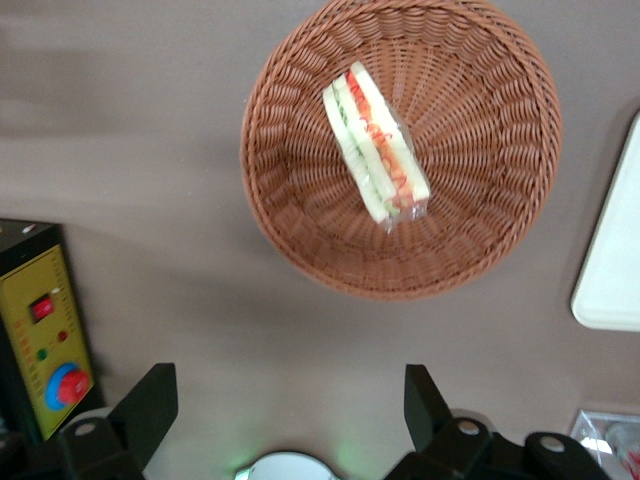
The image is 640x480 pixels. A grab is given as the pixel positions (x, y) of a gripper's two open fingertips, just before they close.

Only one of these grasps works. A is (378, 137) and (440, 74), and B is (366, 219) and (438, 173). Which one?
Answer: B

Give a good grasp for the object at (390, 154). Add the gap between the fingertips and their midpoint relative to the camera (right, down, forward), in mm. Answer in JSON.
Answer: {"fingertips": [[346, 196], [424, 139]], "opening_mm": 78, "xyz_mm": [50, -62, 318]}

